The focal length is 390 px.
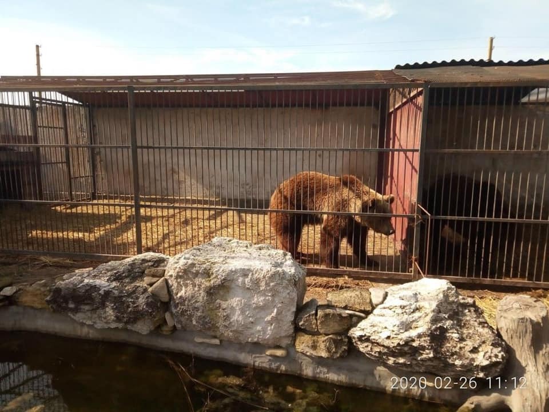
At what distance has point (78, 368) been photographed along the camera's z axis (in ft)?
12.8

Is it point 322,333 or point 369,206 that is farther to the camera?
point 369,206

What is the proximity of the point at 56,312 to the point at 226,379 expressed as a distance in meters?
2.12

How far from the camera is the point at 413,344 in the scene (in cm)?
330

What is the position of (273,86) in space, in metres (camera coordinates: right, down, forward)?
(-0.02, -1.53, 5.03)

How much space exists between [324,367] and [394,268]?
3.00 m

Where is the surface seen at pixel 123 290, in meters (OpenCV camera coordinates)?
(-1.58, 0.89, 4.11)

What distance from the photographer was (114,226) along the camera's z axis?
8367 mm

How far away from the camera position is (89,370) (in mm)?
3863

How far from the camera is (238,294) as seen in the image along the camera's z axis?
383cm

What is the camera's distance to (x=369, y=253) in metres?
7.22

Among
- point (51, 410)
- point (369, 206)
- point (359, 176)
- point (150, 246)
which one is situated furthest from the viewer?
point (359, 176)

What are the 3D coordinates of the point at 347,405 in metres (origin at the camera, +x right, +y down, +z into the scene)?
(0.64, 1.74, 3.41)

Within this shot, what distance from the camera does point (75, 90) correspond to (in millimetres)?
5625

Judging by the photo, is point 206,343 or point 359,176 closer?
point 206,343

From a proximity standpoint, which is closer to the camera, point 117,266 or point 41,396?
point 41,396

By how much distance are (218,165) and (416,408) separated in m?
9.62

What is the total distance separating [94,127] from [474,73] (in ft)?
31.8

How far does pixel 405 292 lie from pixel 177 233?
18.2ft

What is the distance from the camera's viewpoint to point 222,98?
33.5ft

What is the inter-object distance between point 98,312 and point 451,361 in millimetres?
3453

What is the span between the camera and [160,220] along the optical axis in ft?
30.3

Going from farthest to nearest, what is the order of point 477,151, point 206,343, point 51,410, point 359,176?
point 359,176 > point 477,151 > point 206,343 > point 51,410
